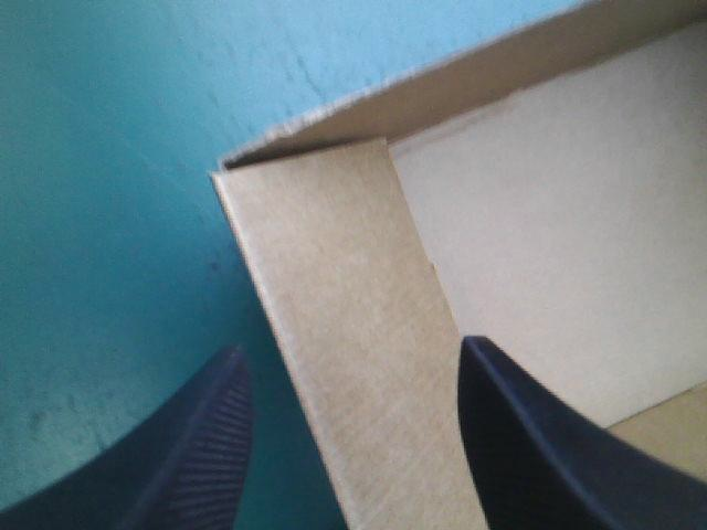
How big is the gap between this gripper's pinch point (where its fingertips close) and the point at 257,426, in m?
0.179

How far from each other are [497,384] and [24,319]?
25.6 cm

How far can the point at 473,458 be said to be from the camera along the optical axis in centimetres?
10.9

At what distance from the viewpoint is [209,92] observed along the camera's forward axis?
27.6cm

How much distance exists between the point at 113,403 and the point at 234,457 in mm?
200

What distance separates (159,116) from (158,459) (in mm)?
229

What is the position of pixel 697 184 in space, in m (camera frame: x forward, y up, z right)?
(0.295, 0.028, 0.186)

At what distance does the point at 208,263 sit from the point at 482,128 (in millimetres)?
158

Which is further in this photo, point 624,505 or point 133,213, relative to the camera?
point 133,213

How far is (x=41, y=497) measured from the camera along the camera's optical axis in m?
0.066

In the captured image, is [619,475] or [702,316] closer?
[619,475]

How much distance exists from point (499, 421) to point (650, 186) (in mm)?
249

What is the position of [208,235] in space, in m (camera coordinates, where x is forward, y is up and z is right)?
(0.277, 0.001, -0.071)

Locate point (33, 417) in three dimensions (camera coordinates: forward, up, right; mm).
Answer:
(272, -89, -155)

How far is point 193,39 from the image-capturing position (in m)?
0.274

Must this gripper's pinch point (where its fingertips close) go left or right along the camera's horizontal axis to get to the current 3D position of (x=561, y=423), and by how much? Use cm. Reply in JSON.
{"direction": "right", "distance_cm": 3.0}

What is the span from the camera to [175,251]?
10.86 inches

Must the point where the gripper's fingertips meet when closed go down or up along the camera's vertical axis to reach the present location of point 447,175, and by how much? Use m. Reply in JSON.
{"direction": "up", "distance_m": 0.064}

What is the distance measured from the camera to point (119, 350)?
10.81 inches

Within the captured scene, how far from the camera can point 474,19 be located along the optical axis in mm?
285

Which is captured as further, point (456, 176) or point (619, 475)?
point (456, 176)

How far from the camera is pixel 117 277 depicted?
0.274 metres

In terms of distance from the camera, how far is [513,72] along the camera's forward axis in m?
0.222

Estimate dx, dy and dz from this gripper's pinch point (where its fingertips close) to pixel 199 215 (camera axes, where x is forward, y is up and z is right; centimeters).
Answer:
(15.6, 4.3, -7.7)

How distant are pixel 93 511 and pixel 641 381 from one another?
0.973 feet
